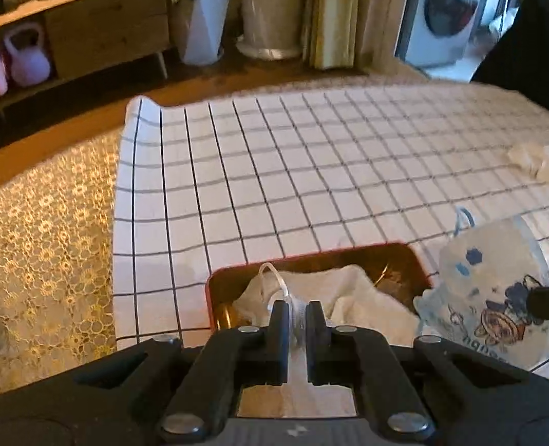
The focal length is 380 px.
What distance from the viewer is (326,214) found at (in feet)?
1.43

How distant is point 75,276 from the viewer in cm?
36.6

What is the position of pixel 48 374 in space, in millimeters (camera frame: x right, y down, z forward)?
(-212, 140, 293)

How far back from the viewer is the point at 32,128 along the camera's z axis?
136.6 cm

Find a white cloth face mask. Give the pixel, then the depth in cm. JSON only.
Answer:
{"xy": [341, 297], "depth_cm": 29.0}

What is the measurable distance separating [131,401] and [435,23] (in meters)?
2.17

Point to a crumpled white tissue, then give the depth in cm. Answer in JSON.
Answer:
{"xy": [536, 161], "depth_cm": 52.1}

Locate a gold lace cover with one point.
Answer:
[33, 226]

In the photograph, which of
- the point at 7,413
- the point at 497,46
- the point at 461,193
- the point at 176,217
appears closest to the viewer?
the point at 7,413

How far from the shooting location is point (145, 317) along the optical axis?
1.089 ft

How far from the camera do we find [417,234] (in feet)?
1.38

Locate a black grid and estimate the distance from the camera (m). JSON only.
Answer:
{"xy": [300, 164], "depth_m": 0.494}

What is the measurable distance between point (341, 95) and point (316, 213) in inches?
11.20

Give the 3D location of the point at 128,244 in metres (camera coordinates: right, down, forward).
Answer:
(-0.154, 0.022, 0.387)

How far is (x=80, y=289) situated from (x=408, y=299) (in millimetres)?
317

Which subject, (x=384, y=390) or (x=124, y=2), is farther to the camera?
(x=124, y=2)

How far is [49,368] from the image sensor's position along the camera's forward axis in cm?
29.7

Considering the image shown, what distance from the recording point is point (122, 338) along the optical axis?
0.31 metres

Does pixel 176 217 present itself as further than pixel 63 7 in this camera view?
No

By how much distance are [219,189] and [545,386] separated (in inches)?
16.69

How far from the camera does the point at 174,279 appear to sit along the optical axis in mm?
367
